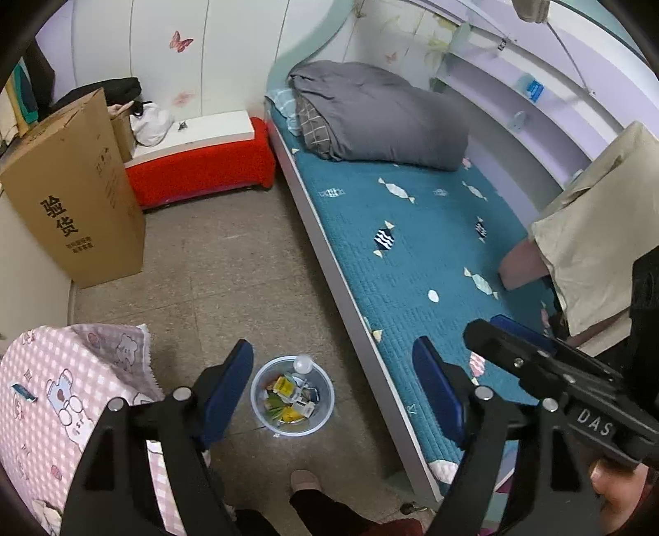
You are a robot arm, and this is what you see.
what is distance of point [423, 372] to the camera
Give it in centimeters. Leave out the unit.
9.8
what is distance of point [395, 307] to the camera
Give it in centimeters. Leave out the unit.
69.7
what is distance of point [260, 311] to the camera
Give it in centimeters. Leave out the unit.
104.8
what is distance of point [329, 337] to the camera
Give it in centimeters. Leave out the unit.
105.6
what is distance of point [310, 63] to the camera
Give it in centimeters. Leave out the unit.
100.3
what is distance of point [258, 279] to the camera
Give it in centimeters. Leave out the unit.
112.0
